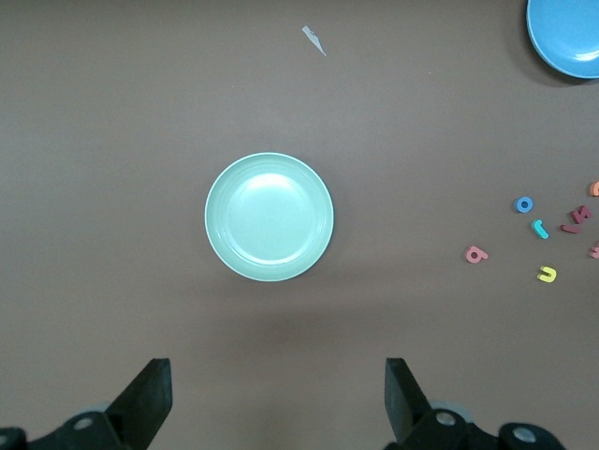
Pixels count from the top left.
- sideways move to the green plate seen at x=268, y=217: 0.044 m to the left.
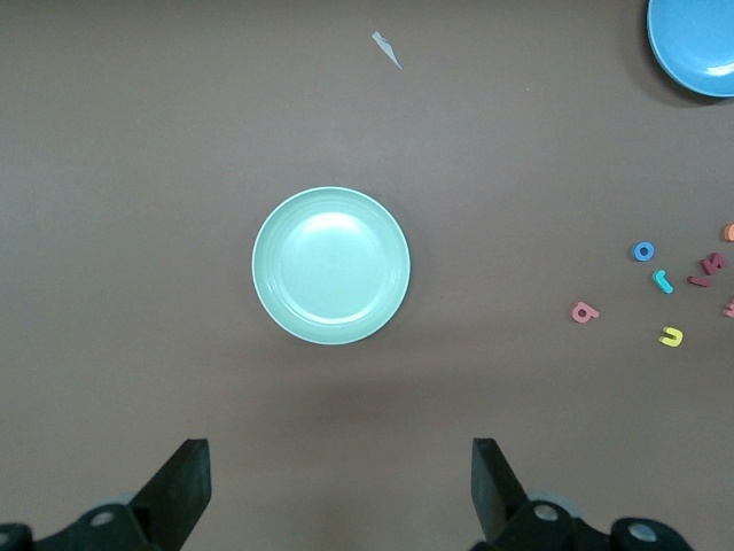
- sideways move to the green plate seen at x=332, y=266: 0.040 m to the left.
